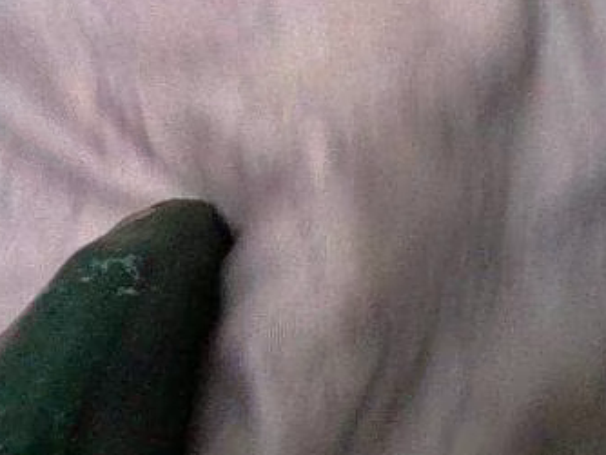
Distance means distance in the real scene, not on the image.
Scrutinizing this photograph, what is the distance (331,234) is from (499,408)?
32 millimetres

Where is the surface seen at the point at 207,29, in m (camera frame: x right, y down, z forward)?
(-0.013, -0.027, 0.101)

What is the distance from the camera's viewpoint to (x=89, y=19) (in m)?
0.107

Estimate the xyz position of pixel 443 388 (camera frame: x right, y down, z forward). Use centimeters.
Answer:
(1.7, 2.0, 9.1)

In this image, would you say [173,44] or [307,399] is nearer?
[307,399]

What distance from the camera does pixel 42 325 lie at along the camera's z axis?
7.2cm

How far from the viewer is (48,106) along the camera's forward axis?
108mm

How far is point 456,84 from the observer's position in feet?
0.302

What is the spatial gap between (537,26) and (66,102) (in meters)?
0.066

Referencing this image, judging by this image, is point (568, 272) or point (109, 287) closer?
point (109, 287)

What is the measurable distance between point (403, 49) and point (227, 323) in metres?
0.039

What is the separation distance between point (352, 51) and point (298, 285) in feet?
0.097

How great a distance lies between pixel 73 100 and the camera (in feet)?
0.351

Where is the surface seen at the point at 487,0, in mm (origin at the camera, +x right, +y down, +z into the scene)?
(24, -29, 92)

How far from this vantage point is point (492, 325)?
0.096 m

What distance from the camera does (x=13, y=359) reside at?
0.224 feet

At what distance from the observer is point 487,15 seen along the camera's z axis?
3.62 inches

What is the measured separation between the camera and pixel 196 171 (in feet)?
0.322

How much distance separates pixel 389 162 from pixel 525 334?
0.099 ft
